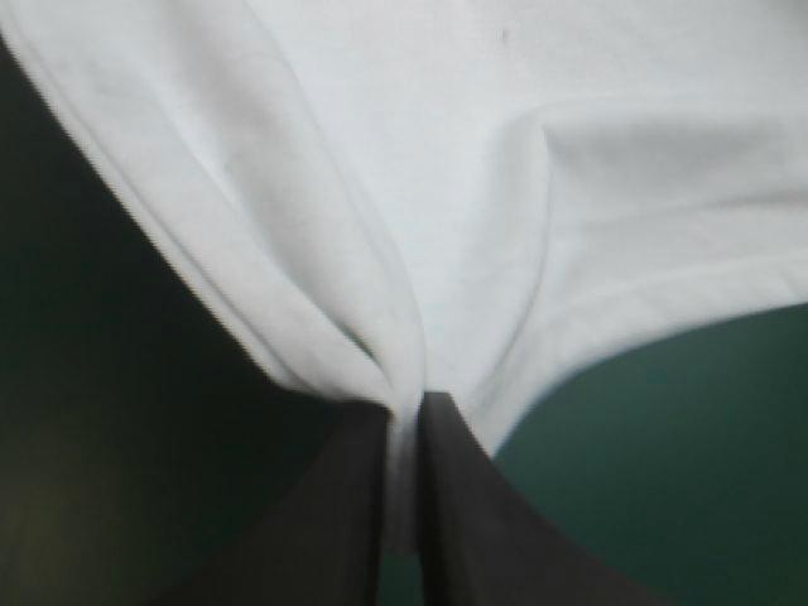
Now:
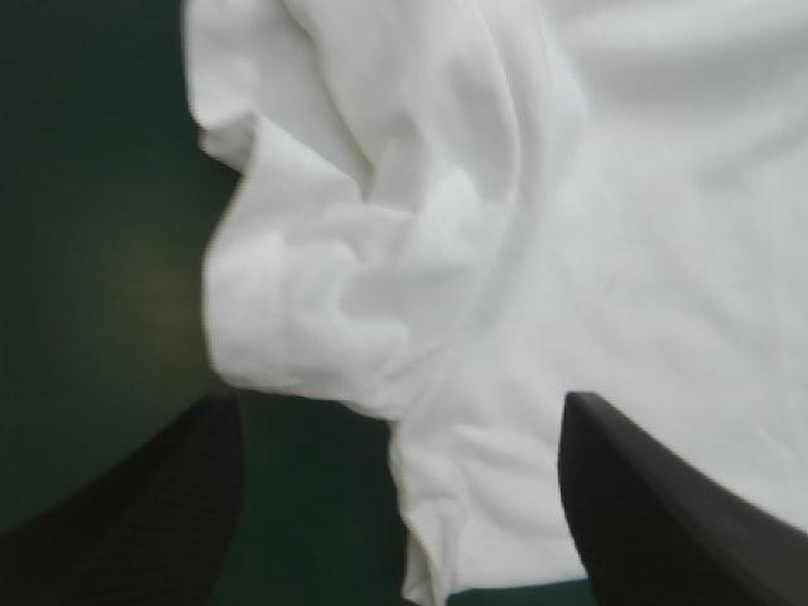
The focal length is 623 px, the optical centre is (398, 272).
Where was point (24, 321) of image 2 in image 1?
out of view
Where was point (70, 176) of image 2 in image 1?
out of view
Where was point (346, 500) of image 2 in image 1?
out of view
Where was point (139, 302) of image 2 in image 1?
out of view
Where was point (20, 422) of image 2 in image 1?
out of view
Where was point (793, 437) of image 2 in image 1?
out of view
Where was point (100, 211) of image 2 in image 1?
out of view
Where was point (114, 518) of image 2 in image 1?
on the gripper
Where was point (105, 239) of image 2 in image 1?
out of view
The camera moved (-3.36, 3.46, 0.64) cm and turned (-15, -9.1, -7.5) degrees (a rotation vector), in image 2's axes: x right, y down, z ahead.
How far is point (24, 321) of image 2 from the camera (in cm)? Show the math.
Same point in image 1: out of view, so can't triangulate
Estimated depth ~ 23.9 cm
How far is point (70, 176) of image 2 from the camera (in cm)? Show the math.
Same point in image 1: out of view, so can't triangulate
Estimated depth ~ 23.0 cm
